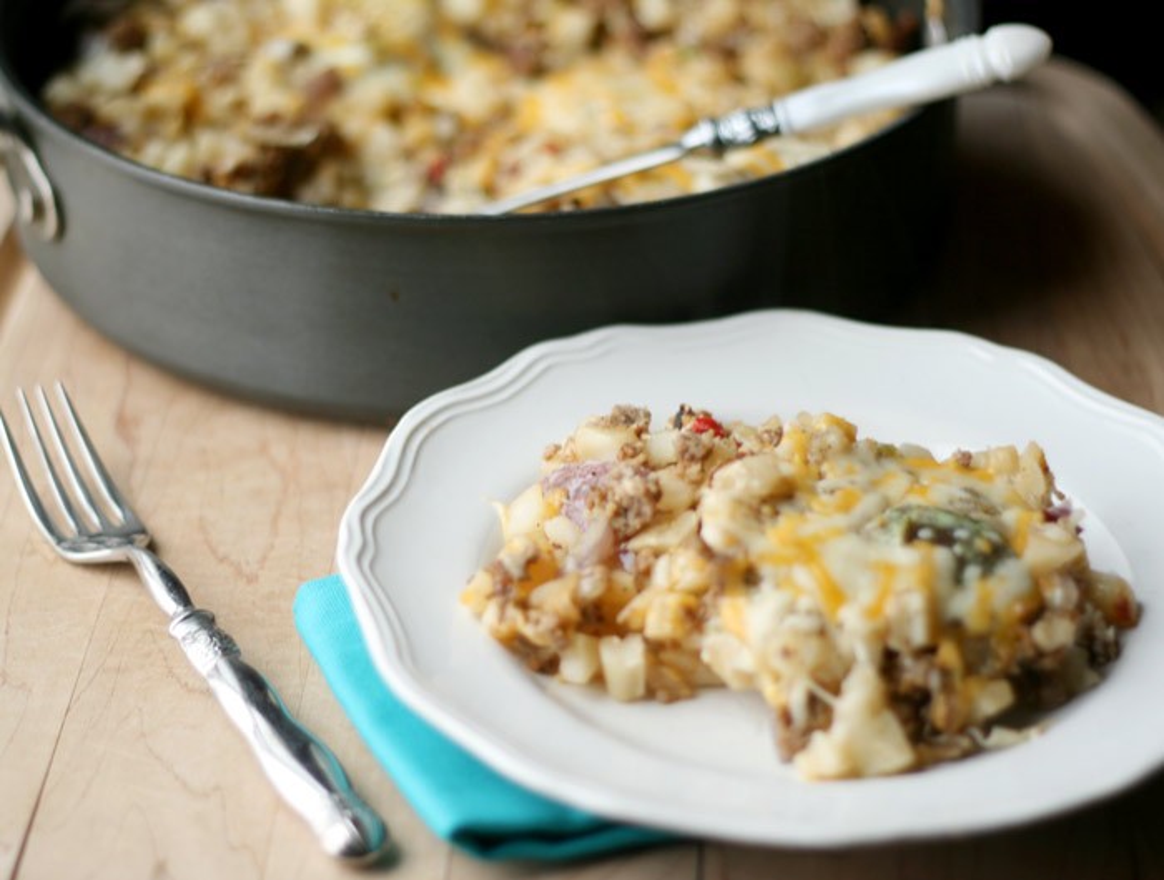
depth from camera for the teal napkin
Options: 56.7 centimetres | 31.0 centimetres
56.7 centimetres
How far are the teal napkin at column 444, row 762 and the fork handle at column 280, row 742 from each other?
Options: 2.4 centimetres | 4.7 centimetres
4.7 centimetres
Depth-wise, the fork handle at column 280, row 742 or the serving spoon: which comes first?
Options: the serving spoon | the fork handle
the fork handle
